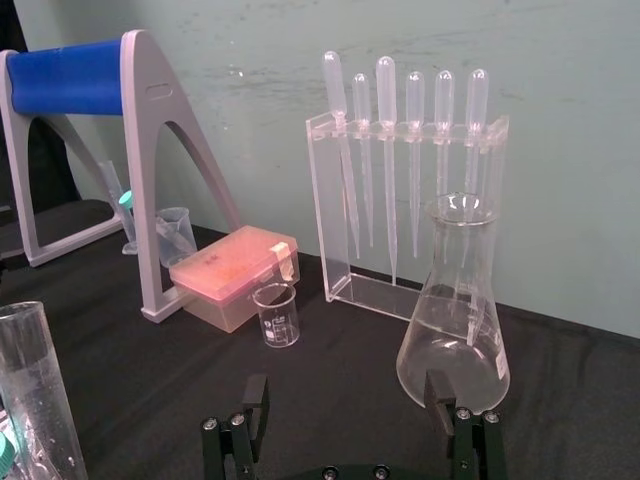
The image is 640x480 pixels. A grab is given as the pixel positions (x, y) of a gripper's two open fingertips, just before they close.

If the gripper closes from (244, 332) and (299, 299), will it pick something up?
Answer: Yes

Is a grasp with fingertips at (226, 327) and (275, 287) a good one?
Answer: No

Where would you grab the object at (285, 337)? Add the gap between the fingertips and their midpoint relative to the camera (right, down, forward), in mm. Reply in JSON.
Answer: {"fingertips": [[247, 326], [310, 312]], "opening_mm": 61, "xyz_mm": [-42, 69, 374]}

